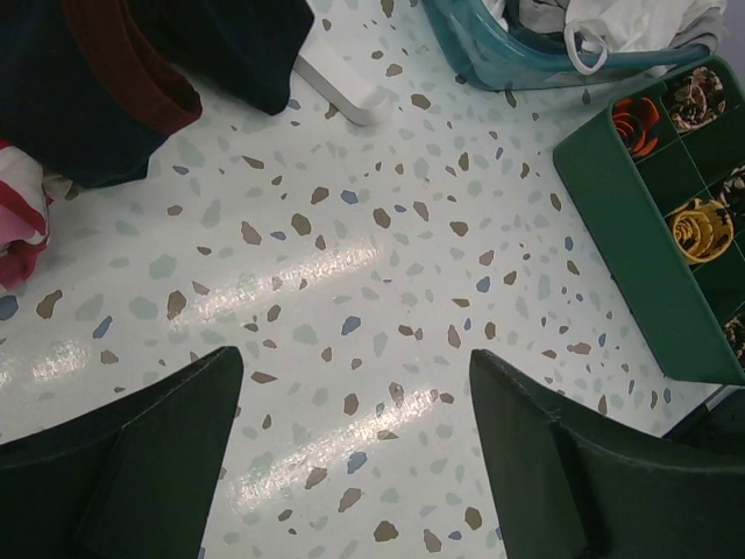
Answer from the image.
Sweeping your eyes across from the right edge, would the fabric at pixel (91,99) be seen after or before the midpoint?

After.

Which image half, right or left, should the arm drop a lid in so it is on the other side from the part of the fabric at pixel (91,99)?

Right.

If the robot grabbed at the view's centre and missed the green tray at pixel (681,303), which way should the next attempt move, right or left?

Right.

